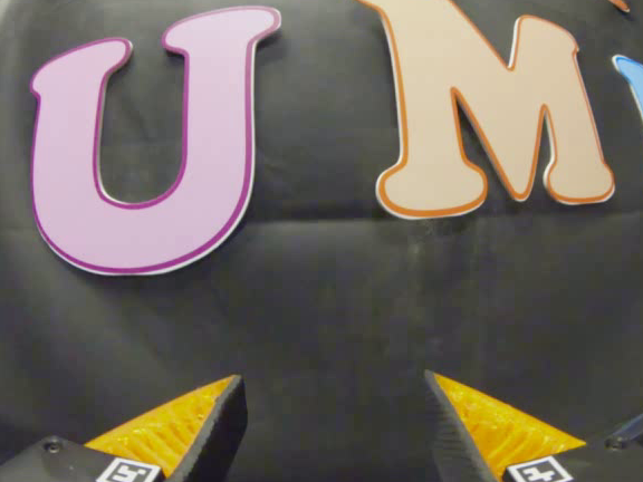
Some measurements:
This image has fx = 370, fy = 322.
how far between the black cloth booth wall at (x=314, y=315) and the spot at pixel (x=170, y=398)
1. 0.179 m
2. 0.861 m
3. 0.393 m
1
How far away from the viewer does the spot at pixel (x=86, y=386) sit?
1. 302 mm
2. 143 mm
1
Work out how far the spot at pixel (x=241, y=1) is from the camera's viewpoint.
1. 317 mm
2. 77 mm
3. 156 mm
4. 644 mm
1
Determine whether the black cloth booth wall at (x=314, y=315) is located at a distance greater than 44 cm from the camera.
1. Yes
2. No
2
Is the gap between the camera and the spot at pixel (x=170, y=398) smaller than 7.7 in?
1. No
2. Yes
1
